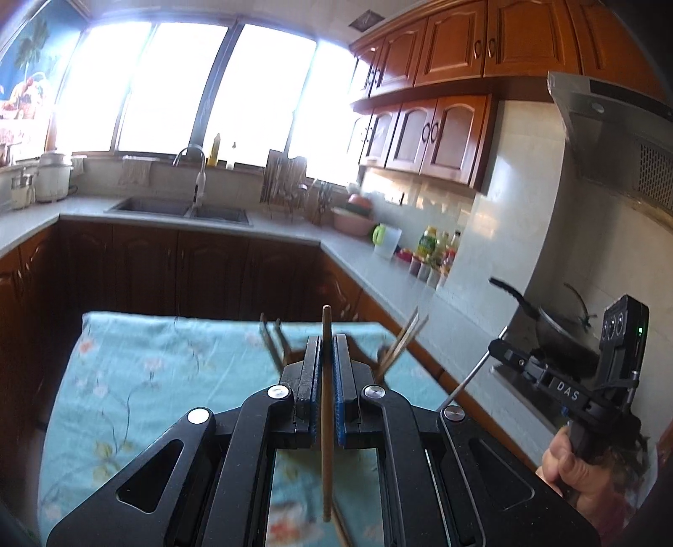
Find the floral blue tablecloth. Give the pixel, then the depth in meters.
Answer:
(147, 370), 0.358 meters

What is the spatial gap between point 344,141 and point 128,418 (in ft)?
6.34

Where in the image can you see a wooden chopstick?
[326, 420]

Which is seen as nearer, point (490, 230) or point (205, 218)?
point (490, 230)

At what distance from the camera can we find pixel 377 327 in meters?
0.73

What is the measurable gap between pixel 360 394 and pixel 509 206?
0.93 metres

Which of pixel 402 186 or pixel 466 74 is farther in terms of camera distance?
pixel 402 186

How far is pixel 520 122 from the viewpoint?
2.013 ft

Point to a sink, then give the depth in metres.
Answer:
(181,208), 1.300 metres

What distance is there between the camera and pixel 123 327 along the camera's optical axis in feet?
1.37

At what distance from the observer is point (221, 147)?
144.4 cm

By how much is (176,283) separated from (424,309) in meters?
1.10

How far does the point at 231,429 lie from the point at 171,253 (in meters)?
1.22

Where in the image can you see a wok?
(559, 332)

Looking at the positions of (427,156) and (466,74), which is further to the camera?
(427,156)

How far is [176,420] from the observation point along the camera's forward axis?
0.30 metres

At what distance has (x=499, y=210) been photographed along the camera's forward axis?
0.74m

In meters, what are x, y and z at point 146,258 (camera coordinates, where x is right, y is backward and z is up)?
(-0.835, -1.018, 0.081)

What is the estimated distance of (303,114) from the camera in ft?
5.44

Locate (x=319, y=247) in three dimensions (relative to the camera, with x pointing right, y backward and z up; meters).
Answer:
(-0.024, -1.314, 0.147)

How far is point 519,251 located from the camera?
0.67 meters
